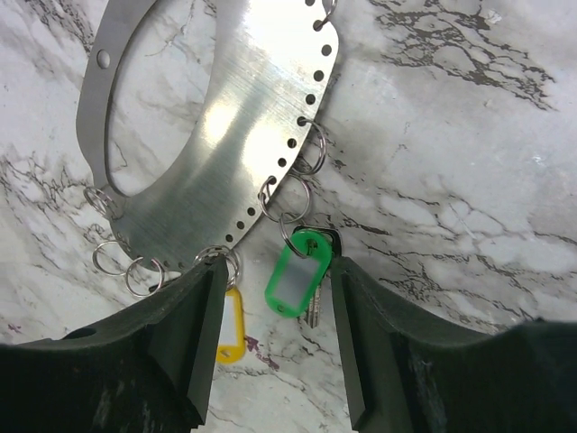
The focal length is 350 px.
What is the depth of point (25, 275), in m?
0.243
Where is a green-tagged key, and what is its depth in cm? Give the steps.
Location: (295, 280)
Opposite edges: (277, 262), (319, 283)
Apparent span = sqrt((319 - 277)^2 + (283 - 262)^2) = 47 px
Actual span ≈ 2.2 cm
Distance from the camera = focal length * actual span / apparent span = 350 * 2.2 / 47 = 16.4 cm
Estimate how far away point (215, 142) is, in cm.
16.9
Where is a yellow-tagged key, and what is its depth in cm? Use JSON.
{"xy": [231, 342], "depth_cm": 19.5}
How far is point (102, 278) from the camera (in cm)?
21.9
